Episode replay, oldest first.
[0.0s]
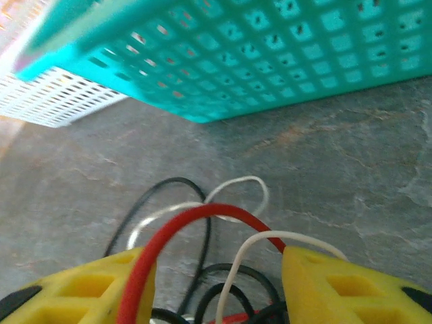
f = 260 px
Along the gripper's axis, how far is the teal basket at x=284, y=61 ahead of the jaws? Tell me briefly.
I'd say 47mm.
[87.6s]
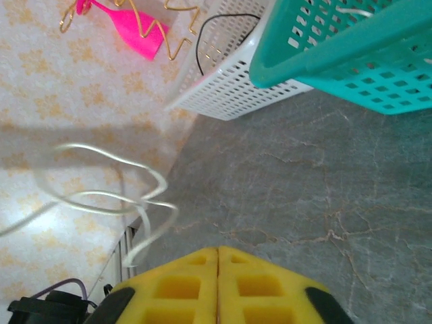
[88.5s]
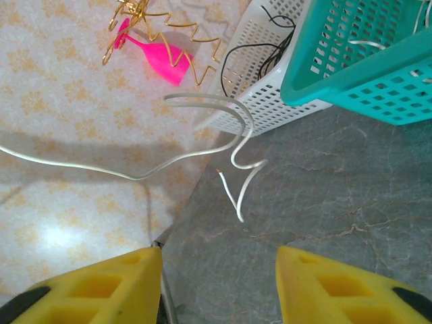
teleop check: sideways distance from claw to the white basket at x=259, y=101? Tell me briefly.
Best guess: 50mm right.
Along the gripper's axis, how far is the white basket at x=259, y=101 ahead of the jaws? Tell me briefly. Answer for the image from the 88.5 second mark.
254mm or so.
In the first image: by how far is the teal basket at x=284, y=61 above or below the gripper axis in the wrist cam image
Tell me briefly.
Should be 62mm up.
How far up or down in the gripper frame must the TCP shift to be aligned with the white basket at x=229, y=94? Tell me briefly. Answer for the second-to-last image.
Shift 3mm up to line up.
